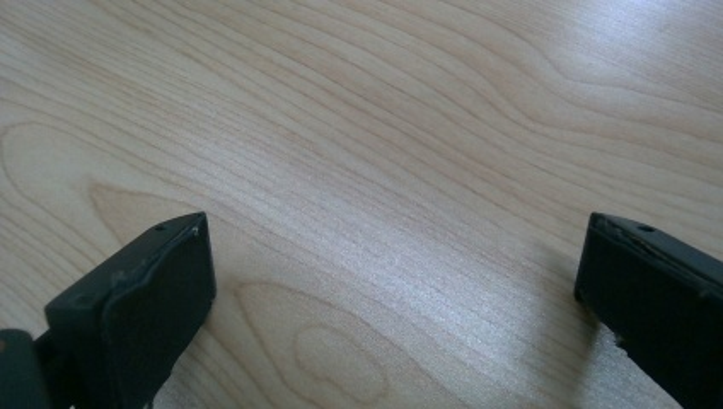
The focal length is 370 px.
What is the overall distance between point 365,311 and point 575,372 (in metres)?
0.053

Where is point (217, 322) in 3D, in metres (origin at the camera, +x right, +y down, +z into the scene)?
(-0.037, 0.030, 0.094)

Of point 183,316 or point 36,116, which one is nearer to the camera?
point 183,316

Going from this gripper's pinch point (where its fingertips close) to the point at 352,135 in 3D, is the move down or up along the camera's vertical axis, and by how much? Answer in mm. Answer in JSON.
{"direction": "up", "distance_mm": 29}

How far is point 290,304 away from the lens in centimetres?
9.6

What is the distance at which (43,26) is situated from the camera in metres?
0.144

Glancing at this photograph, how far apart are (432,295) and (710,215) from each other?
0.281 ft

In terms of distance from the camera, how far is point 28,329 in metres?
0.092

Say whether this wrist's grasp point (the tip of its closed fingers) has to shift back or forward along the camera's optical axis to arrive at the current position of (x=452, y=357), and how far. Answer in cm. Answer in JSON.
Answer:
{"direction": "back", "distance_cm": 2.2}

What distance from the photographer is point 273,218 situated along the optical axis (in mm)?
107

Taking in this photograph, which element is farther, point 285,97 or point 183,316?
point 285,97

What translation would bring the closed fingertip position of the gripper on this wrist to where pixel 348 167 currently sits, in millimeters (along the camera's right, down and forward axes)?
(-13, -18, 2)

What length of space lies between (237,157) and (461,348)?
8.5cm

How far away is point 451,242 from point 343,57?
3.09 inches

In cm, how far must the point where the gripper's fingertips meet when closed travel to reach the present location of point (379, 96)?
4.6

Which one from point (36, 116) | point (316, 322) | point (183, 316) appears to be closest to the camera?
point (183, 316)

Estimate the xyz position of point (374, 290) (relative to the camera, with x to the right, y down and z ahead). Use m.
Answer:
(0.004, 0.023, 0.098)

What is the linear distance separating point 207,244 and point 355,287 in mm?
39

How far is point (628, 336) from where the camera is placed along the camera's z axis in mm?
72

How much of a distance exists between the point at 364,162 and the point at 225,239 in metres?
0.046

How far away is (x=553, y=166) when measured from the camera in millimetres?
114

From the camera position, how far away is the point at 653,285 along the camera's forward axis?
0.213ft

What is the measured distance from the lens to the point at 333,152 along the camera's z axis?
0.117 meters

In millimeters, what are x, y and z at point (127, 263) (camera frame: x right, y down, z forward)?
(-40, 10, 62)

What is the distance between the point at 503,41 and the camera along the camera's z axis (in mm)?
138

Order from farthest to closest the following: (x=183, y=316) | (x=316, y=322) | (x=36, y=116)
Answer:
(x=36, y=116), (x=316, y=322), (x=183, y=316)
